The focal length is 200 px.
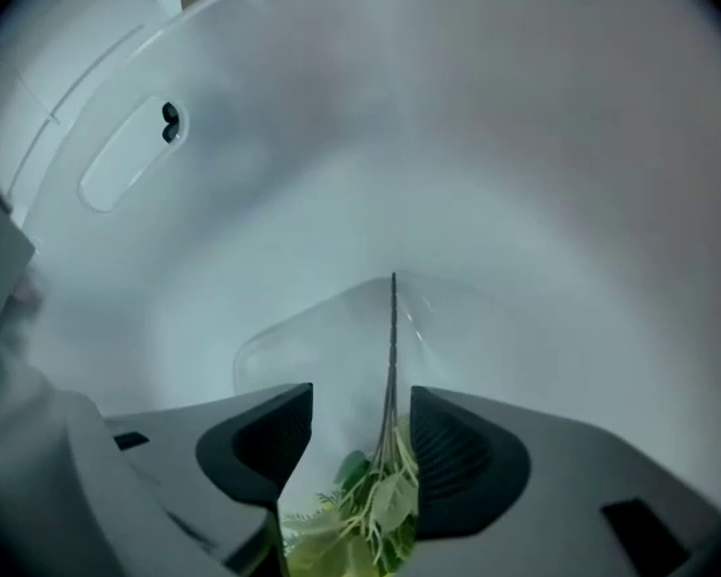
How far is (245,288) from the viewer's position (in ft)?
0.825

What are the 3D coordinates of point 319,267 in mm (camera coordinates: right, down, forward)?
(-49, -25, 235)

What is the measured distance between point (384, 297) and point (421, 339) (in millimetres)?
55

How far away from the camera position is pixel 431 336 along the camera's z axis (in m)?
0.184

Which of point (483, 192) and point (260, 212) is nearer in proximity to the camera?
point (483, 192)

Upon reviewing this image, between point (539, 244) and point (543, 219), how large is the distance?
0.146 ft

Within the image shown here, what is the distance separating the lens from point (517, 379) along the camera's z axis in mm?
150

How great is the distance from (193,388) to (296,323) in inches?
7.00

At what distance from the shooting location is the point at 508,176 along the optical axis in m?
0.204

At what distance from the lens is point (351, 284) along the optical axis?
21.6 centimetres

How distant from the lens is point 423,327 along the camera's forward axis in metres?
0.187

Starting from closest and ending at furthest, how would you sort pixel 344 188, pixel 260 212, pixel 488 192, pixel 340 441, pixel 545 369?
pixel 545 369
pixel 340 441
pixel 488 192
pixel 344 188
pixel 260 212

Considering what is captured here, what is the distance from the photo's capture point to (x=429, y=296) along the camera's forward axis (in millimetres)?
193

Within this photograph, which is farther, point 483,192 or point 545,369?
point 483,192

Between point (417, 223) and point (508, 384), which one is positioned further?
point (417, 223)

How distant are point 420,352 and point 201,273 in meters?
0.355

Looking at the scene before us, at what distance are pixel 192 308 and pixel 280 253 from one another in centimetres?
17.6

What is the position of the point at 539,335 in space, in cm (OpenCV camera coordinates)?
(16.6, 4.5, 14.9)

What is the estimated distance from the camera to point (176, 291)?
298 mm

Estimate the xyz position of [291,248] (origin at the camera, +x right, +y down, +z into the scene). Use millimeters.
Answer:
(-93, -53, 259)

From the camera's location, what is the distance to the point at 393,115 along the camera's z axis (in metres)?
0.244

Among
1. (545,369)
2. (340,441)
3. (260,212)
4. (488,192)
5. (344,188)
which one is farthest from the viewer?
(260,212)

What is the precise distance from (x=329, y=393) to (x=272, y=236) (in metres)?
0.224
